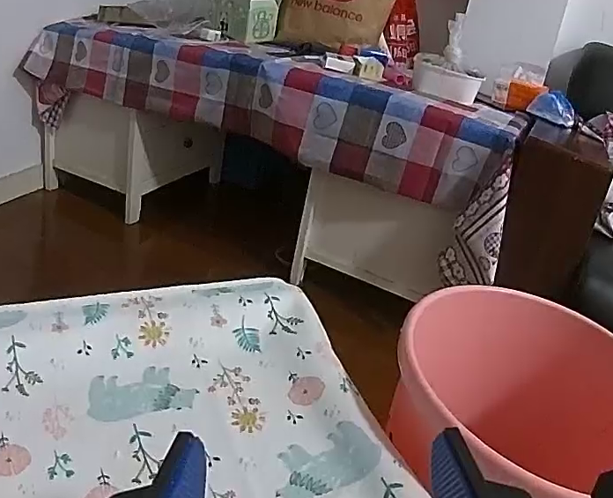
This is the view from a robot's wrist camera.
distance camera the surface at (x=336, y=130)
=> Estimated at 109.7 cm.
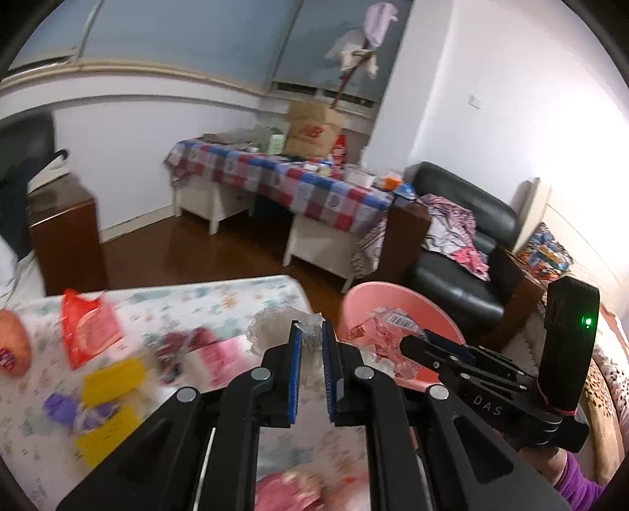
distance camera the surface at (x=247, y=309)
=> Estimated at 32.5 cm.
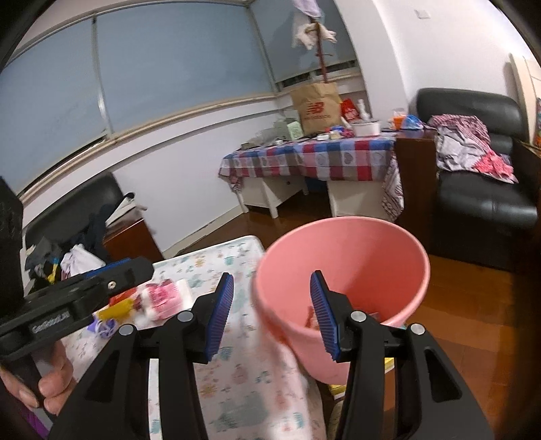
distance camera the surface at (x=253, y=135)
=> Estimated at 177.3 cm.
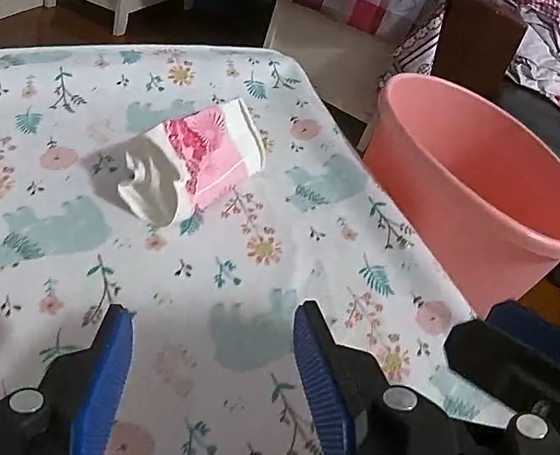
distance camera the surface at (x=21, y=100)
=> Estimated at 26.4 cm.
